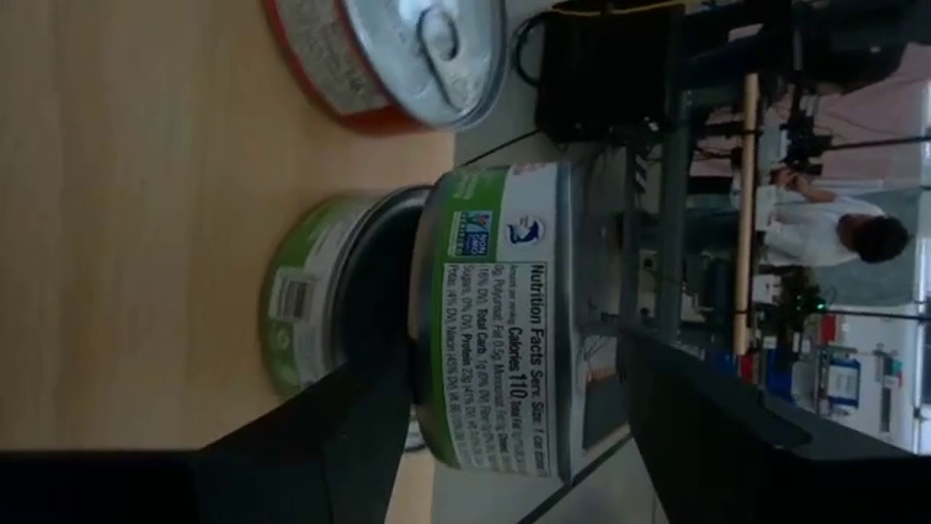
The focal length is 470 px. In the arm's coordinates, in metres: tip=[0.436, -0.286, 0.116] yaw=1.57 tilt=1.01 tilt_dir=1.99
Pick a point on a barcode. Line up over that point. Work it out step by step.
Barcode: pixel (296, 290)
Going straight down, the gripper lands at: (304, 318)
Offset right in the picture ≈ -0.014 m
Offset up in the picture ≈ 0.010 m
Picture right, in the arm's axes = (cos(yaw), sin(yaw)) = (cos(1.57), sin(1.57)) = (0.001, 1.000)
Picture up, in the arm's axes = (-sin(yaw), cos(yaw)) = (-1.000, 0.001)
Move = offset right × picture right + offset up × picture up = -0.014 × (0.001, 1.000) + 0.010 × (-1.000, 0.001) = (-0.010, -0.014) m
Goal = tip + move = (0.436, -0.286) + (-0.010, -0.014) = (0.426, -0.300) m
Length of the move = √((-0.010)² + (-0.014)²) = 0.017 m
Lined up before the move (within 0.02 m)? 0.017 < 0.02, so yes
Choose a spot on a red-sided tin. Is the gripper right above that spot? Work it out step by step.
Red-sided tin: pixel (399, 60)
Going straight down, the gripper lands at: (304, 318)
Offset right in the picture ≈ 0.005 m
Offset up in the picture ≈ 0.076 m
Picture right, in the arm's axes = (cos(yaw), sin(yaw)) = (cos(1.57), sin(1.57)) = (0.001, 1.000)
Picture up, in the arm's axes = (-sin(yaw), cos(yaw)) = (-1.000, 0.001)
Move = offset right × picture right + offset up × picture up = 0.005 × (0.001, 1.000) + 0.076 × (-1.000, 0.001) = (-0.076, 0.005) m
Goal = tip + move = (0.436, -0.286) + (-0.076, 0.005) = (0.360, -0.281) m
Length of the move = √((-0.076)² + 0.005²) = 0.076 m
Lined up (within 0.02 m)? 0.076 ≥ 0.02, so no
